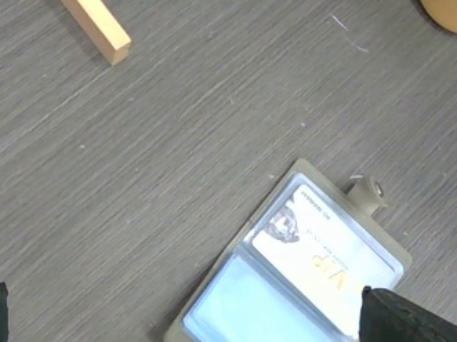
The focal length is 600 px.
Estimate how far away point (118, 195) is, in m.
0.363
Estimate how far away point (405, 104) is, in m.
0.426
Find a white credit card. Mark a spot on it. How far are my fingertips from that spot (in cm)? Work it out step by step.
Where the fingertips would meet: pixel (181, 293), depth ≈ 14.9 cm
White credit card: pixel (307, 242), depth ≈ 37.4 cm
Ahead = object depth − fingertip depth = 37.4 − 14.9 = 22.5 cm
Right of the fingertips ≈ 7.5 cm
Down from the fingertips ≈ -0.5 cm
Straight-line distance = √(ahead² + right² + down²) = √(22.5² + 7.5² + (-0.5)²) = 23.7 cm
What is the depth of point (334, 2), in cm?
42.7
